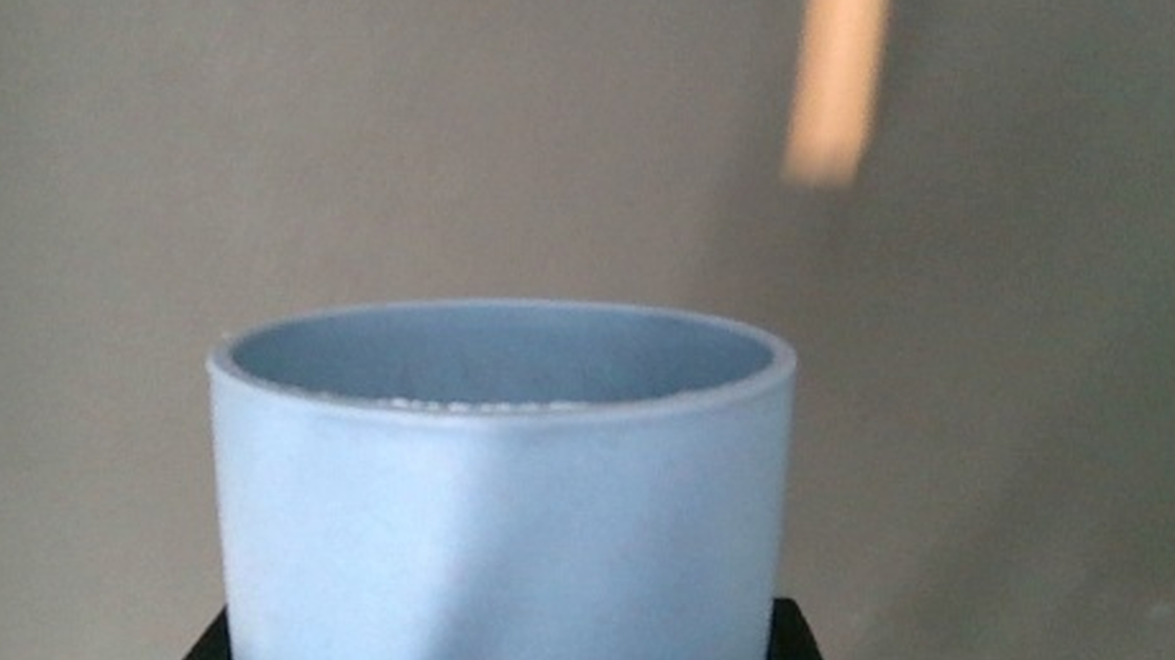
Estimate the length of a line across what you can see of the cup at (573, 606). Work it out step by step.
True size ≈ 6.8 cm
Opposite edges: (229, 606), (769, 606)
Apparent size = 769 − 229 = 540 px
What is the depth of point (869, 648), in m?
0.72
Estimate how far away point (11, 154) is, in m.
0.53
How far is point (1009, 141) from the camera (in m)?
0.49
